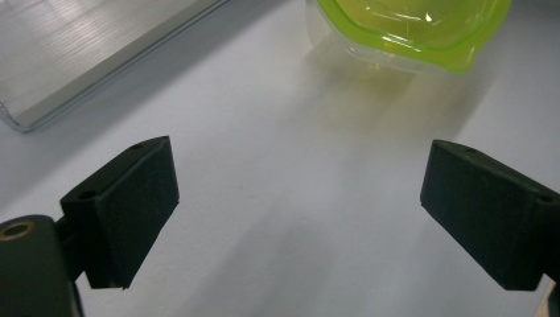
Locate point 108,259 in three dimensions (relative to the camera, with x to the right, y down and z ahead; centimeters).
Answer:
(-4.0, 2.4, 6.7)

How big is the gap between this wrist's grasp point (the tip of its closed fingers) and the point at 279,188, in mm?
40

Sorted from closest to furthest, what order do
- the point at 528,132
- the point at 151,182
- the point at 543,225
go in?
the point at 543,225 < the point at 151,182 < the point at 528,132

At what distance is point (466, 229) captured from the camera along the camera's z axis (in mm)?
75

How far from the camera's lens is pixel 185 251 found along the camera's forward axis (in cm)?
13.5

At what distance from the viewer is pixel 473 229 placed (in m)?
0.07

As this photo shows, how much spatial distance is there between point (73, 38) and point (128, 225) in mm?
210

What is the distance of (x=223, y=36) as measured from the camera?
22.1cm

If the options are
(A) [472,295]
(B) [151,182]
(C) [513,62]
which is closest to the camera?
(B) [151,182]

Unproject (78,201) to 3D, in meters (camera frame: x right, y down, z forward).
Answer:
(-0.044, 0.010, 0.062)

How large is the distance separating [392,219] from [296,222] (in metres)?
0.05

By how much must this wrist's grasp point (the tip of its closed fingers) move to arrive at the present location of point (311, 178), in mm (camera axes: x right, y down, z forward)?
(6, 4, 39)

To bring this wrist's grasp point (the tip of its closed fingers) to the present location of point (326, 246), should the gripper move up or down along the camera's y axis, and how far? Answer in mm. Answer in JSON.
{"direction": "down", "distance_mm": 34}

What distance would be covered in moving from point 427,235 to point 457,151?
0.07m

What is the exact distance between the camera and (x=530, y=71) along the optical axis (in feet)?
0.59

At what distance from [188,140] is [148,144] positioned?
8.1 cm

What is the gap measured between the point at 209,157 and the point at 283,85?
6.9 centimetres

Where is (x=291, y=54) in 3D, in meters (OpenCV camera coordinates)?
(0.009, -0.074, 0.204)

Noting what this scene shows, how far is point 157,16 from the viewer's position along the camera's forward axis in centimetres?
21.8

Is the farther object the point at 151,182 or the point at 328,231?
the point at 328,231

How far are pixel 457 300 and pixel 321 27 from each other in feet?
0.63

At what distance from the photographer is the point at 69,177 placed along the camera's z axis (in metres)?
0.16

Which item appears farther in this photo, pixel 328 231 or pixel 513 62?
pixel 513 62

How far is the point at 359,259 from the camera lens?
0.418ft

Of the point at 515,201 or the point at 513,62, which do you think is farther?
the point at 513,62

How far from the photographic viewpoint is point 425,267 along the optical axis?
0.12 m

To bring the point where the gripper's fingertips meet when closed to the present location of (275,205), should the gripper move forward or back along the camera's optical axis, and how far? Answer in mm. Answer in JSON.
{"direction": "forward", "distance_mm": 32}
